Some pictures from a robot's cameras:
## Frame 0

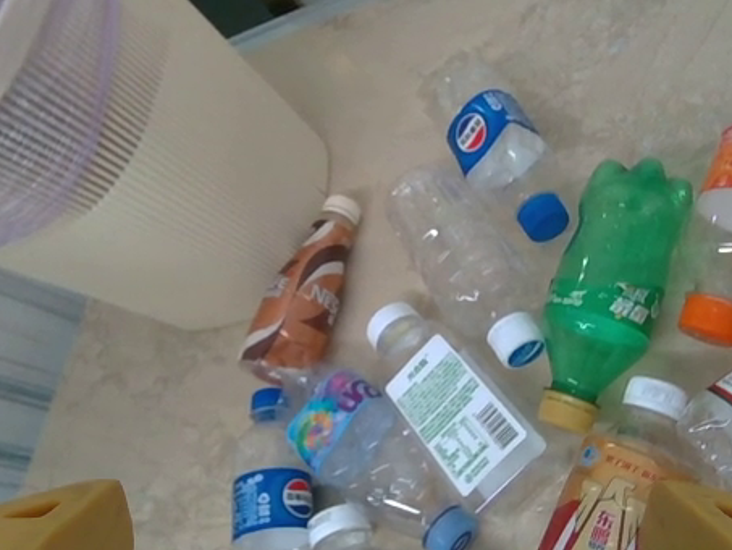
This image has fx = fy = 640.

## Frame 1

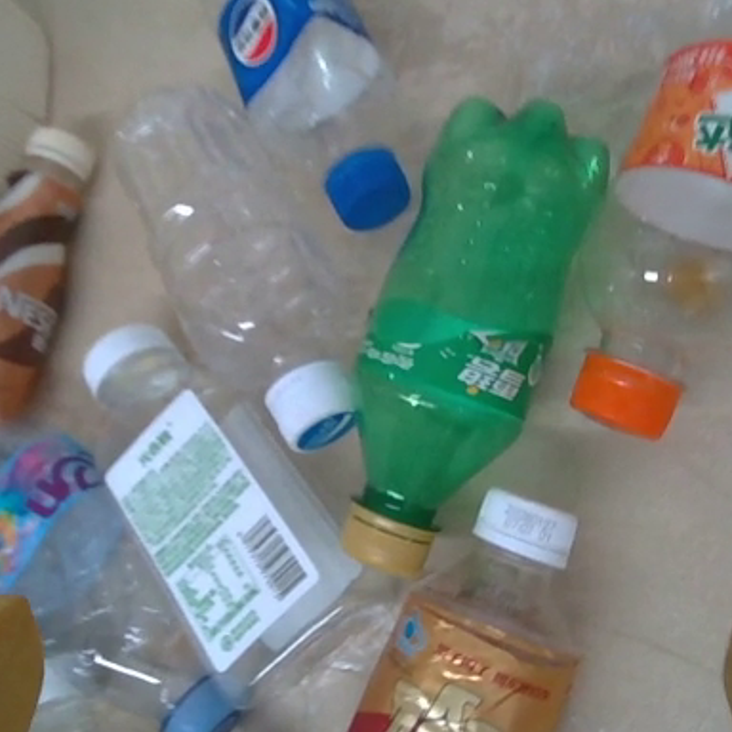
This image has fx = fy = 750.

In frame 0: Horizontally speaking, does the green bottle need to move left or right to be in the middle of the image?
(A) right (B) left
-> (B)
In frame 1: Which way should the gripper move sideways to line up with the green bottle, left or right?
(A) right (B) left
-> (A)
